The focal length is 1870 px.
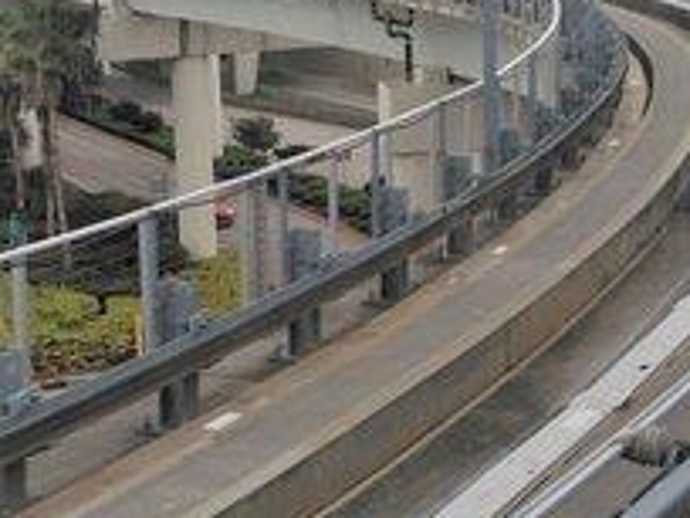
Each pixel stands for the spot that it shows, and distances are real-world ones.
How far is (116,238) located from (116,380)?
0.58 meters

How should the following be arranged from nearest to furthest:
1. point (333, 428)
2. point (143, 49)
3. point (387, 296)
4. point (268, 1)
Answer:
point (333, 428), point (387, 296), point (268, 1), point (143, 49)

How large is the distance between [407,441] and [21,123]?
38682mm

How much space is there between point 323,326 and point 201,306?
3.82ft

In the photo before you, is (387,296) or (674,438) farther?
(387,296)

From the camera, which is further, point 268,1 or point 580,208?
point 268,1

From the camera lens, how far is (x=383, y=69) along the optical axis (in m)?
67.1

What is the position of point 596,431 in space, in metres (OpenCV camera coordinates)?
(0.84, 0.58, 6.32)

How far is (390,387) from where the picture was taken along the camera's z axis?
8.34 meters

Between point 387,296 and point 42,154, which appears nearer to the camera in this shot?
point 387,296

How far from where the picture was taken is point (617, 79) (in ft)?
59.2

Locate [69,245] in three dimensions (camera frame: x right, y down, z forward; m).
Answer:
(-1.07, -0.05, 7.23)

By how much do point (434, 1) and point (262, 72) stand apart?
45.5 m

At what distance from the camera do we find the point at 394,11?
1294 inches

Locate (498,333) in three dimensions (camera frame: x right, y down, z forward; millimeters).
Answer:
(766, 370, 9378)

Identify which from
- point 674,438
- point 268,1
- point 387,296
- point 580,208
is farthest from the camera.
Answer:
point 268,1

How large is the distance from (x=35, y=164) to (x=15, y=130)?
226 inches

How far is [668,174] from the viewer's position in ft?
45.9

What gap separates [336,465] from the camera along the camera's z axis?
7.54 meters

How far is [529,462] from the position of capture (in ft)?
18.4

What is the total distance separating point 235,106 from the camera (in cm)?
6979

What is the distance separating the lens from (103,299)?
7840 millimetres

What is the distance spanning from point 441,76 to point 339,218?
28.2 meters
